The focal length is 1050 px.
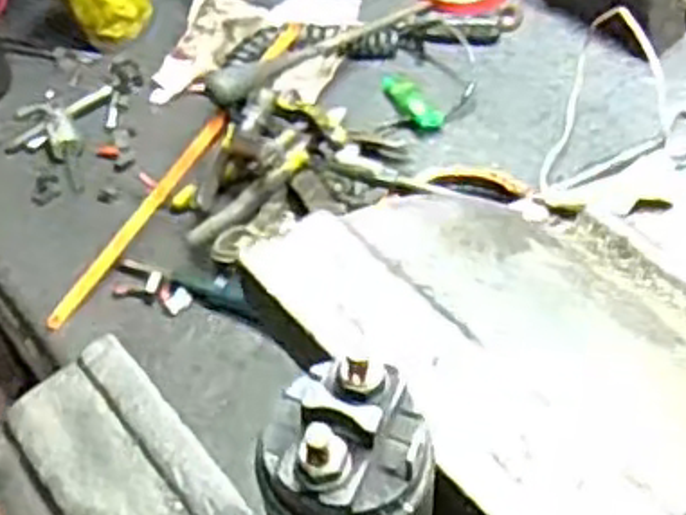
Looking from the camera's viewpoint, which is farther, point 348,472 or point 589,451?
point 589,451

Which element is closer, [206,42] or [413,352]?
[413,352]

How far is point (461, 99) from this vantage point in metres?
0.842

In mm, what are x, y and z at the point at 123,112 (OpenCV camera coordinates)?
(-186, -123, 903)

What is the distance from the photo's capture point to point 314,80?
0.886 meters

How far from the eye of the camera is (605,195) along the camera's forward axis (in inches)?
26.70

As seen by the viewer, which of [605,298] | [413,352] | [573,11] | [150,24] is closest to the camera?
[413,352]

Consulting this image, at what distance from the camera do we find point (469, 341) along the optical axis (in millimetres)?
395

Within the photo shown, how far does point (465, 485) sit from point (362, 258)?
11.3cm

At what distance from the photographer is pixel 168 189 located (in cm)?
79.4

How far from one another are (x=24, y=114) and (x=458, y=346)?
2.088 ft

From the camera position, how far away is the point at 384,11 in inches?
37.26

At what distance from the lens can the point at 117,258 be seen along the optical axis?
0.782 m

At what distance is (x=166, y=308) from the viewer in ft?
2.499

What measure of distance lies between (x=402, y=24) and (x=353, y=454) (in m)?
0.644

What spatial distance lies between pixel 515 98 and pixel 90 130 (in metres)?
0.355

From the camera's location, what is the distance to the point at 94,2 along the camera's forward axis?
0.929m

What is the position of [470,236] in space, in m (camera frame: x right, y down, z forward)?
(0.055, -0.009, 0.447)

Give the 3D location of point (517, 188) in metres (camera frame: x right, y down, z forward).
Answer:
(0.121, -0.048, 0.721)

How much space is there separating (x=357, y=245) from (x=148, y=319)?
362 mm

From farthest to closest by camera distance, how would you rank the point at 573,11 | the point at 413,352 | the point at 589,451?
the point at 573,11 → the point at 413,352 → the point at 589,451

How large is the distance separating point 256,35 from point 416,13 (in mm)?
142

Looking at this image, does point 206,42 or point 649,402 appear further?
point 206,42
